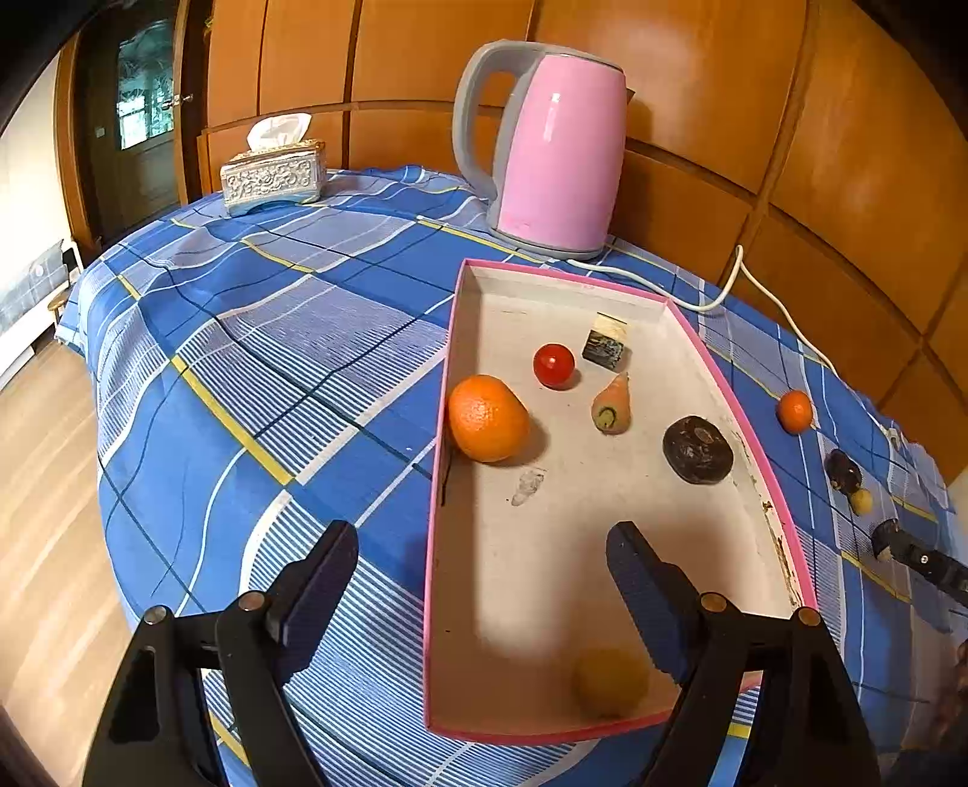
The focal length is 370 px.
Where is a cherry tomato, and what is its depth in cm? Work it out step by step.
Location: (554, 365)
Edge pixels: (555, 343), (555, 389)
Apparent span = 389 - 343 = 46 px
Physical span ≈ 2.8 cm
Depth = focal length × physical span / apparent span = 370 × 2.8 / 46 = 22.5 cm
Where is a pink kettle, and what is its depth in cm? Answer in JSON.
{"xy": [557, 152], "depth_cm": 28.7}
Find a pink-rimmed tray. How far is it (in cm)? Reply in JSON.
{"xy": [751, 436], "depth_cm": 18.7}
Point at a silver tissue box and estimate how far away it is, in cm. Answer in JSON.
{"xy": [273, 176], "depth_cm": 41.2}
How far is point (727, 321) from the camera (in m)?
0.365
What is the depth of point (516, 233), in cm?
36.2
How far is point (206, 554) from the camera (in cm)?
14.9
